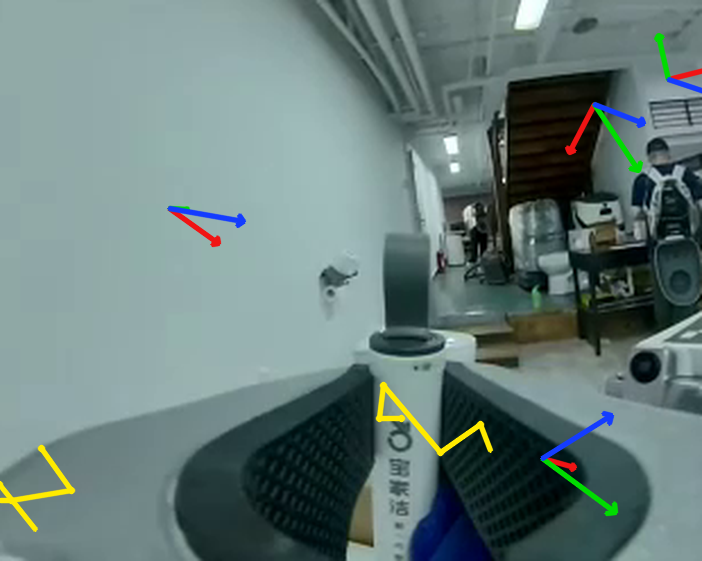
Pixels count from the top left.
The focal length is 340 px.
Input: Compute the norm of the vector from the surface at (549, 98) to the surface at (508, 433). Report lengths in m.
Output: ~4.22 m.
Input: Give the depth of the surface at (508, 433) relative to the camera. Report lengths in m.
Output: ~0.08 m.
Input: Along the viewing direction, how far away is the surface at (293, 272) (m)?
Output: ~1.50 m.
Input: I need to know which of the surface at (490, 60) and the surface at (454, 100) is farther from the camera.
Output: The surface at (454, 100).
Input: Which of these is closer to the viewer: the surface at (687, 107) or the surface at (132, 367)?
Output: The surface at (132, 367).
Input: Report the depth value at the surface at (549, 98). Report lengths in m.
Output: ~3.05 m.
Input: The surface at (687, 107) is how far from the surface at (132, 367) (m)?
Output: ~4.85 m.
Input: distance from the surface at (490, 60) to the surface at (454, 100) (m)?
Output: ~0.70 m.
